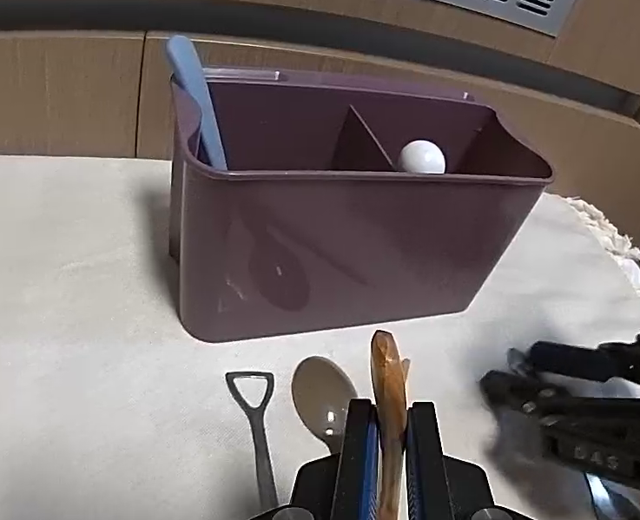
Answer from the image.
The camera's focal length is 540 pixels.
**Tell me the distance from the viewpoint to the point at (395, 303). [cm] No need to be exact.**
29 cm, roughly.

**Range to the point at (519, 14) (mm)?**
Its depth is about 340 mm.

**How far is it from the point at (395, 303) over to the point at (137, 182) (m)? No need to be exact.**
I get 0.19 m.

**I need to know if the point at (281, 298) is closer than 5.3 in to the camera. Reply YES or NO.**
NO

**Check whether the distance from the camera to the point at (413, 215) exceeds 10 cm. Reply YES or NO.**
YES

